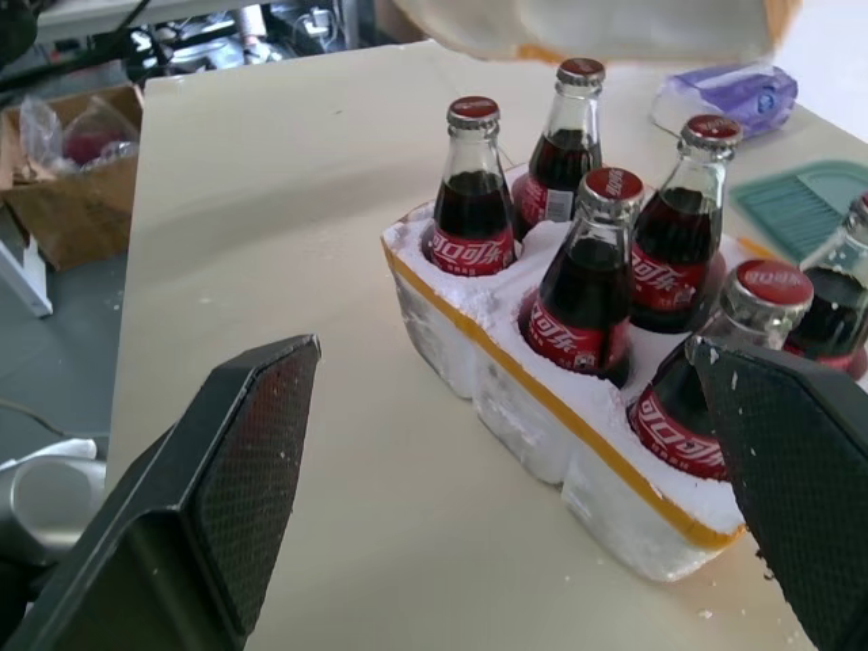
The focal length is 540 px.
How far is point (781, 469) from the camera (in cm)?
7.4
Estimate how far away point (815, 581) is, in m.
0.067
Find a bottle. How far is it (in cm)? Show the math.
Pixel: (676, 233)
Opposite edges: (656, 332), (701, 115)
Size in pixels = √((701 - 656)² + (332 - 115)²) = 222 px
Real size ≈ 11.4 cm
Depth = focal length × real size / size in pixels = 540 × 11.4 / 222 = 27.7 cm
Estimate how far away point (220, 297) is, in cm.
45.9
